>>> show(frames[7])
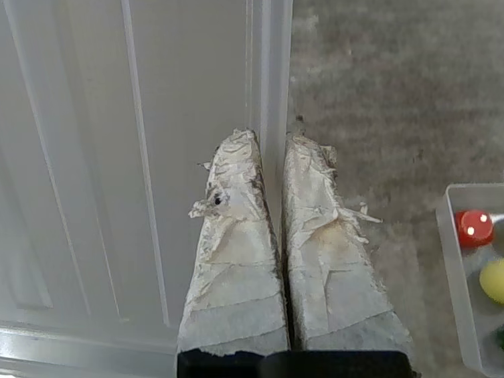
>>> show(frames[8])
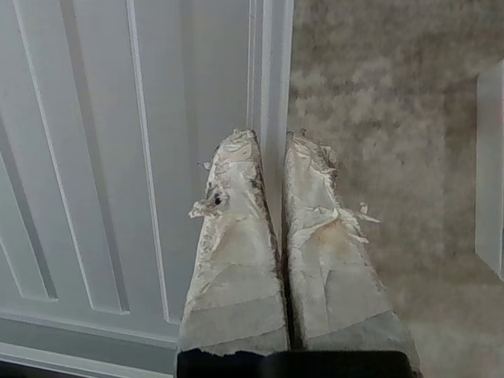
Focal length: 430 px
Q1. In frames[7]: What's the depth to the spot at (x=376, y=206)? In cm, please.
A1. ~74.0 cm

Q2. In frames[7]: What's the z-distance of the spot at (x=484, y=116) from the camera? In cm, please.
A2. ~79.3 cm

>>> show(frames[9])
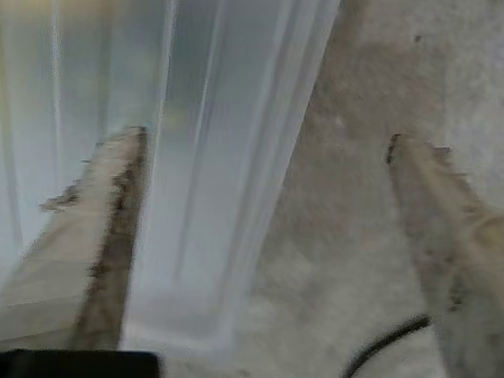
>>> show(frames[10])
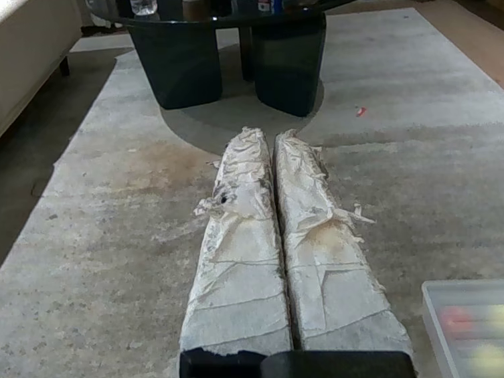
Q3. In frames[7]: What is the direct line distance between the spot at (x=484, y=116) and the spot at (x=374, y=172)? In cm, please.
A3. ~23.4 cm

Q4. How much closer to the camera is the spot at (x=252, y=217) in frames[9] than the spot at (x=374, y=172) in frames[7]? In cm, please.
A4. 48.9 cm

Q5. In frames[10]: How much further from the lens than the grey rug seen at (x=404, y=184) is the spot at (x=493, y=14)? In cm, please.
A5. ~94.7 cm

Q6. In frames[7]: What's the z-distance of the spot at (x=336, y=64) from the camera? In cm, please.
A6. ~84.6 cm

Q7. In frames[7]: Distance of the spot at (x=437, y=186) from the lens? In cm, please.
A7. ~74.7 cm

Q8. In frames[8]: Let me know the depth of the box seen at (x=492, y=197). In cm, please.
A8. ~53.5 cm

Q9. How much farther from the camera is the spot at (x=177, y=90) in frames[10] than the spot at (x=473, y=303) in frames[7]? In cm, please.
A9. 85.1 cm

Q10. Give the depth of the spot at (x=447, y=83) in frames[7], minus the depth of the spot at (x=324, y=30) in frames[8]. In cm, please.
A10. 25.4 cm

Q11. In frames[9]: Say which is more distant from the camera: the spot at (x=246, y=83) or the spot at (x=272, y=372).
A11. the spot at (x=272, y=372)

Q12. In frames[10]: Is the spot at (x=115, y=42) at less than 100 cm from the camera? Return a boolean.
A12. false

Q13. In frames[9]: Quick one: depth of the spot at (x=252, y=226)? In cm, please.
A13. ~27.6 cm

